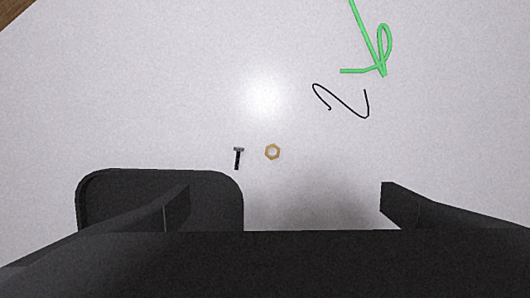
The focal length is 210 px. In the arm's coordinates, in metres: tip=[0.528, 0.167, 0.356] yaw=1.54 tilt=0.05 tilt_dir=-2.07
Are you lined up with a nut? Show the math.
Nut: pixel (272, 156)
Spot straight below the gripper: (278, 145)
Error right in the image ≈ -0.009 m
Error up in the image ≈ -0.017 m
Image right, in the arm's axes = (cos(yaw), sin(yaw)) = (cos(1.54), sin(1.54)) = (0.031, 1.000)
Image up, in the arm's axes = (-sin(yaw), cos(yaw)) = (-1.000, 0.031)
Move = error right × image right + error up × image up = -0.009 × (0.031, 1.000) + (-0.017) × (-1.000, 0.031) = (0.017, -0.010) m
New position = tip + move = (0.528, 0.167) + (0.017, -0.010) = (0.545, 0.157) m
Distance to move = √(0.017² + (-0.010)²) = 0.01972 m
Lined up (within 0.02 m)? 0.01972 < 0.02, so yes
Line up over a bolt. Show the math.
Bolt: pixel (238, 156)
Spot straight below the gripper: (278, 145)
Error right in the image ≈ -0.071 m
Error up in the image ≈ -0.015 m
Image right, in the arm's axes = (cos(yaw), sin(yaw)) = (cos(1.54), sin(1.54)) = (0.031, 1.000)
Image up, in the arm's axes = (-sin(yaw), cos(yaw)) = (-1.000, 0.031)
Move = error right × image right + error up × image up = -0.071 × (0.031, 1.000) + (-0.015) × (-1.000, 0.031) = (0.013, -0.071) m
New position = tip + move = (0.528, 0.167) + (0.013, -0.071) = (0.541, 0.096) m
Distance to move = √(0.013² + (-0.071)²) = 0.072 m
Lined up to begin with (within 0.02 m)? 0.072 ≥ 0.02, so no
